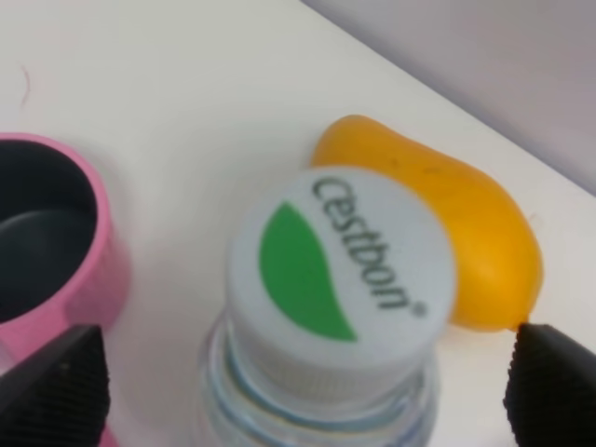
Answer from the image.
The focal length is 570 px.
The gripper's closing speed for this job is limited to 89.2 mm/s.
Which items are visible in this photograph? A clear bottle with a white cap, a pink container, a rounded orange-yellow object and two black gripper tips are visible on a pale surface.
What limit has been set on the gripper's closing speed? The gripper's closing speed is limited to 89.2 mm/s.
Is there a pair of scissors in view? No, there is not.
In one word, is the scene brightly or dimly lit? Brightly
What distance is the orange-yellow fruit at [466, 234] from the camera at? around 0.232 m
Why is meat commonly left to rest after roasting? Resting allows the meat to retain more of its juices when it is carved.
